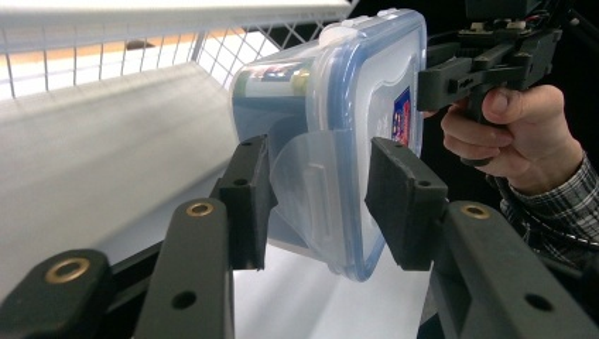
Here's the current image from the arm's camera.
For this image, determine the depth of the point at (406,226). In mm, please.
81 mm.
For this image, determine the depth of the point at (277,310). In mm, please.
285 mm.
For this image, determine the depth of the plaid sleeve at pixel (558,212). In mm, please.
283 mm.
